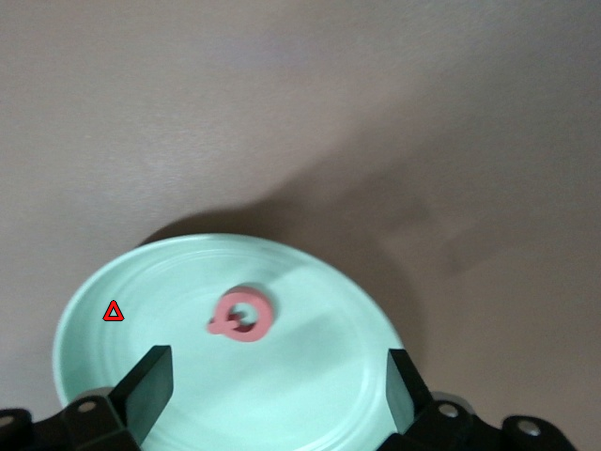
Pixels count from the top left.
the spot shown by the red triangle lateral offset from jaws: left: 3.9 in
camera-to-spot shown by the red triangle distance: 8.2 in
